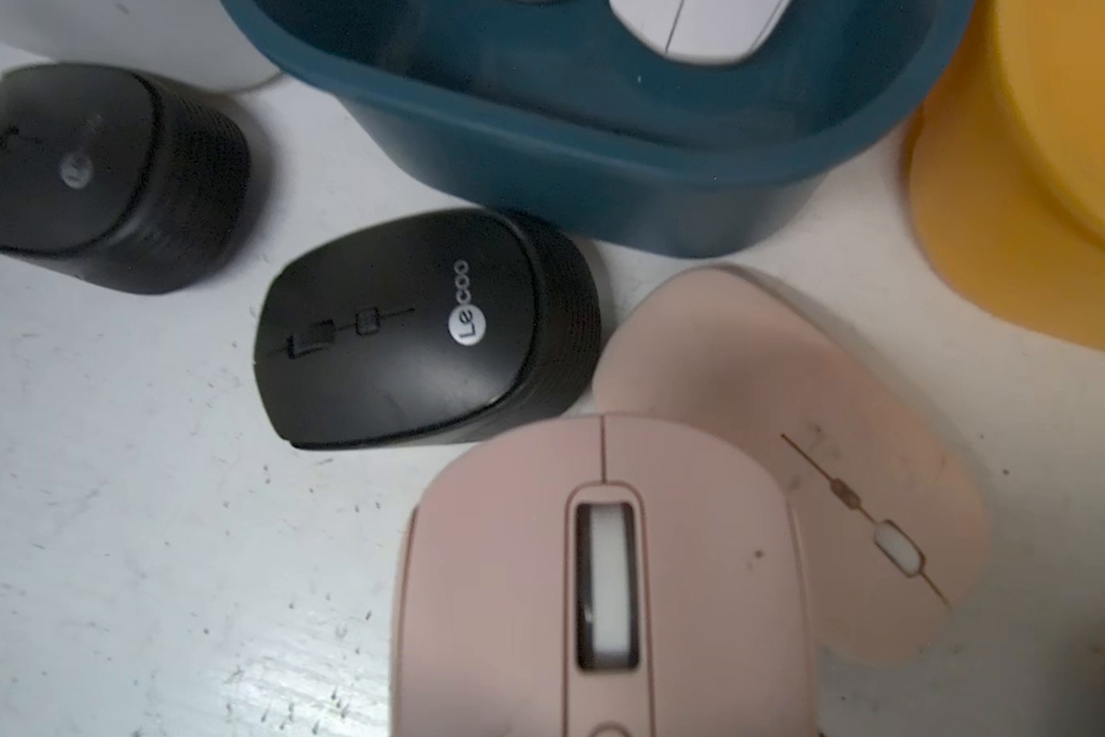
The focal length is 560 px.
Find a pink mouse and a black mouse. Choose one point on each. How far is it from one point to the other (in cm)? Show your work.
Pink mouse: at (604, 649), depth ~ 6.9 cm
Black mouse: at (427, 333), depth ~ 14.1 cm
Offset in the image plane ~ 6.5 cm
Depth offset = 14.1 - 6.9 = 7.2 cm
Total distance = sqrt(offset in the image plane**2 + depth offset**2) = sqrt(6.5**2 + 7.2**2) = 9.7 cm
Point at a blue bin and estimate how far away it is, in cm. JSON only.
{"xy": [472, 127], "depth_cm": 10.8}
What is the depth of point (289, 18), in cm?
13.0
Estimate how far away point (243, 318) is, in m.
0.175
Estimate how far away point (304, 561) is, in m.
0.164
